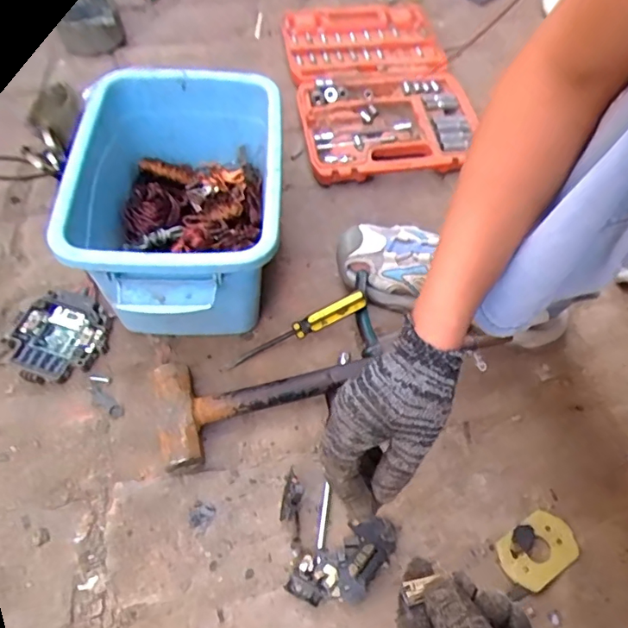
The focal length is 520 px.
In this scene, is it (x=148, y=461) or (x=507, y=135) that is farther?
(x=148, y=461)

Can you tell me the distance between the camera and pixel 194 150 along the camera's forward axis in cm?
63.7

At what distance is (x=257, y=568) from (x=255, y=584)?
12 millimetres

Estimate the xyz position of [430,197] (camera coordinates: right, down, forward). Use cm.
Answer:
(15.9, -15.8, 70.6)

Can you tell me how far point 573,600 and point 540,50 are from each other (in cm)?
44.6

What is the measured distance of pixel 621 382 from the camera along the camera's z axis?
0.584m

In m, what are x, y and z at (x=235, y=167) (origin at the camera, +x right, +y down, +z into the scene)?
(-0.096, -0.181, 0.642)

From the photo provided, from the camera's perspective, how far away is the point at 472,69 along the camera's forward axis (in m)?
0.846

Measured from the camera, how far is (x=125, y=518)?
476 millimetres

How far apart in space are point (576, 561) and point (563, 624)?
55mm

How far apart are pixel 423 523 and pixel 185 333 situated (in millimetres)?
310

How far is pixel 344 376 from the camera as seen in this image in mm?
511

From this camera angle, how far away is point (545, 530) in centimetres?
48.7

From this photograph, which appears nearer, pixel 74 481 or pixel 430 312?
pixel 430 312

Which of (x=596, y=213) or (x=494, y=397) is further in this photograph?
(x=494, y=397)

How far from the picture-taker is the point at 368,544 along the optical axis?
0.466 meters

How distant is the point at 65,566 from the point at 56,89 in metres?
0.630

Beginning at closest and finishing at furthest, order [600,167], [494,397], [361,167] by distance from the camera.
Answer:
[600,167] → [494,397] → [361,167]

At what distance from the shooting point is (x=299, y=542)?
0.470 meters

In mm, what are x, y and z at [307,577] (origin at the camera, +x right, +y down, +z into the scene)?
(-5, 223, 440)

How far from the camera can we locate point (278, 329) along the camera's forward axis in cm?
58.5

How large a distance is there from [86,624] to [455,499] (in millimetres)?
340

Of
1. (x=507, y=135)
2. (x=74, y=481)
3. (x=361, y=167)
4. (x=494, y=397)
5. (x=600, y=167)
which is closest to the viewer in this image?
(x=600, y=167)
